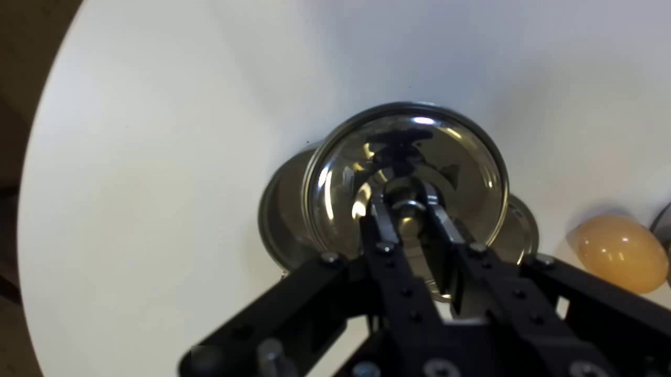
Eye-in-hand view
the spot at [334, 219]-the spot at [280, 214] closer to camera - the spot at [334, 219]
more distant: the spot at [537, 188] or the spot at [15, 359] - the spot at [15, 359]
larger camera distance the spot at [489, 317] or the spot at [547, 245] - the spot at [547, 245]
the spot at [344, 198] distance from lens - 19.3 cm
